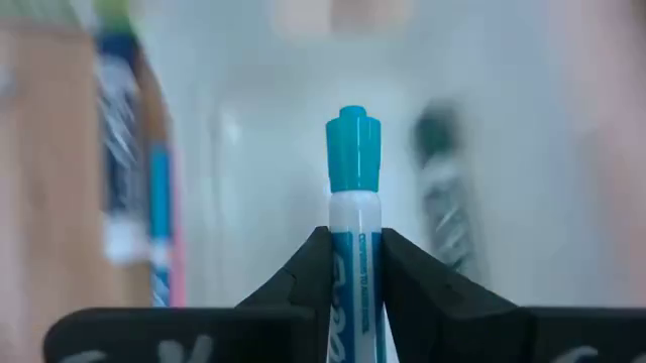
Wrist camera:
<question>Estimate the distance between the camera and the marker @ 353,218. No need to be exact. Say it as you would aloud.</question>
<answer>Nine centimetres</answer>
